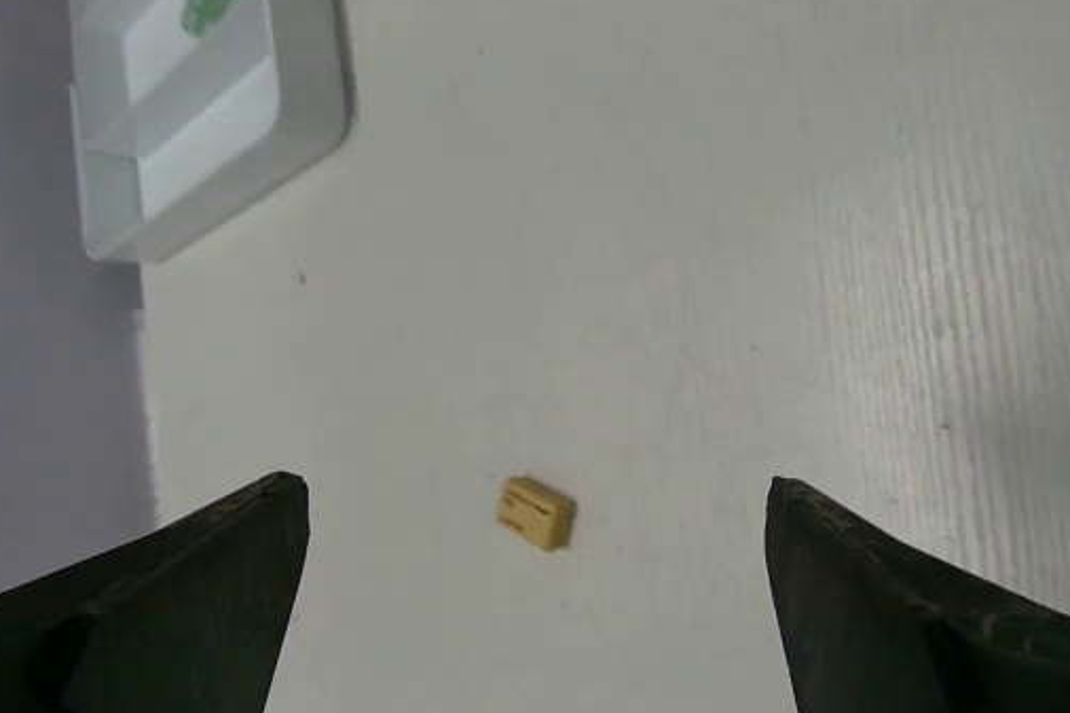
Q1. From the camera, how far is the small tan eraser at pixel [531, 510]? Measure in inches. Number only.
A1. 14.2

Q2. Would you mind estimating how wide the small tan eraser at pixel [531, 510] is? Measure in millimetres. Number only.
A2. 35

